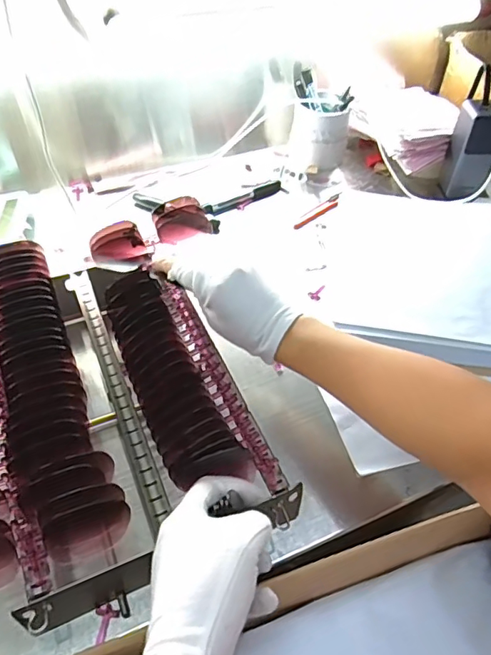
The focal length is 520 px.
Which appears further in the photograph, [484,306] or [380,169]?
[380,169]

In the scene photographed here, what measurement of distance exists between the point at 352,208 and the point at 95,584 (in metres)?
0.56

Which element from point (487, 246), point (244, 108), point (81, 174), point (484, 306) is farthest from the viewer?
point (244, 108)

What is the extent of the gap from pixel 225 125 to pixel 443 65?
398mm

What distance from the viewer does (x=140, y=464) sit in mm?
395

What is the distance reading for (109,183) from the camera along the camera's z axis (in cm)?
76.7

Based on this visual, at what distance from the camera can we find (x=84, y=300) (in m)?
0.51

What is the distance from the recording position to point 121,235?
1.731 ft

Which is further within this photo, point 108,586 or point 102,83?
point 102,83

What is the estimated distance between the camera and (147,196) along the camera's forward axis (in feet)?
2.46

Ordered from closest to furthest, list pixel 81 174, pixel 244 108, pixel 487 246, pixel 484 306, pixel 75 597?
pixel 75 597 → pixel 484 306 → pixel 487 246 → pixel 81 174 → pixel 244 108

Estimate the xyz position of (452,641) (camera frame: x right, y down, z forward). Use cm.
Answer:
(15.2, 22.9, 37.8)

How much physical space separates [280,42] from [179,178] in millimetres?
277

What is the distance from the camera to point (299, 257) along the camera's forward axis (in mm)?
665

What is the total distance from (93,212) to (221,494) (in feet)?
1.68

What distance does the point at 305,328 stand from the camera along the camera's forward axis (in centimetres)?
43.5

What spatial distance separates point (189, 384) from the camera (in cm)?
41.5

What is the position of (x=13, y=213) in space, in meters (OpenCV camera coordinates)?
(-0.300, -0.148, 0.670)

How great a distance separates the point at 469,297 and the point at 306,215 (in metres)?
0.27

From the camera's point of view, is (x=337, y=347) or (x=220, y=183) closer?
(x=337, y=347)

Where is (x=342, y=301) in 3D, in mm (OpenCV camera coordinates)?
(112, -30, 592)

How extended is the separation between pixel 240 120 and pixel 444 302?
510 mm

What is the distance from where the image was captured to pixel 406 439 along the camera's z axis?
14.60 inches
